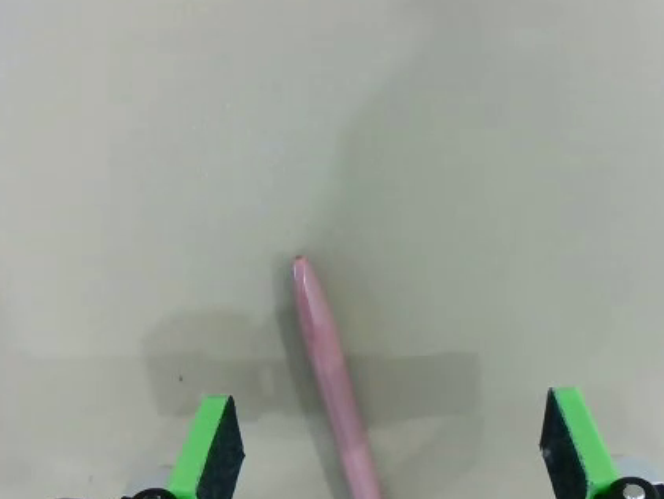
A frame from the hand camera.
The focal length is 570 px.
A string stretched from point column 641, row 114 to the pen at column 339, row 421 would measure 4.7 inches.
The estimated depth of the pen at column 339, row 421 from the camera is 6.3 inches.
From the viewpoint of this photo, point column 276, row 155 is 5.4 inches away.
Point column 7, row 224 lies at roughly 5.6 inches from the camera.
